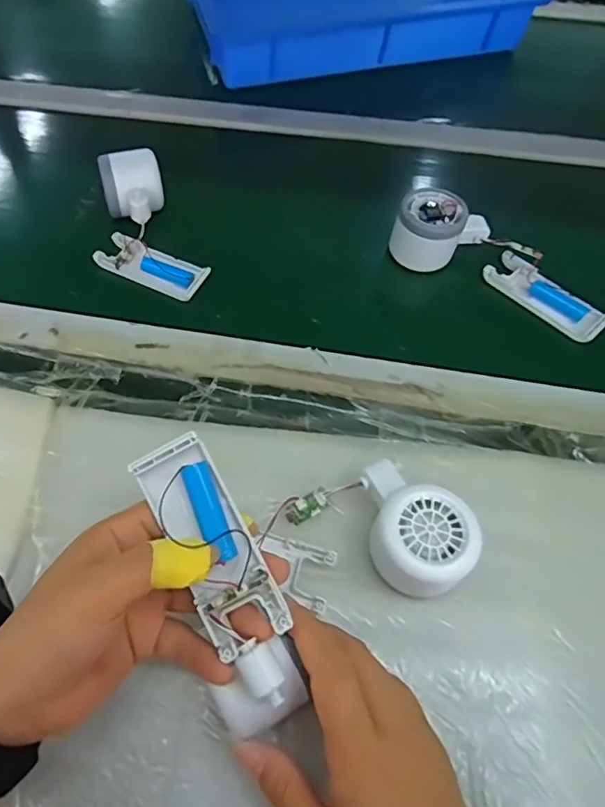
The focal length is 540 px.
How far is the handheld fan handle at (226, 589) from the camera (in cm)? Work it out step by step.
Edge pixels: (173, 440), (276, 724)
Physical size ≈ 14.8 cm
Size in the image = √((276 - 173)² + (724 - 440)²) = 302 px
Distance from the camera = focal length × physical size / size in the image = 540 × 14.8 / 302 = 26.5 cm
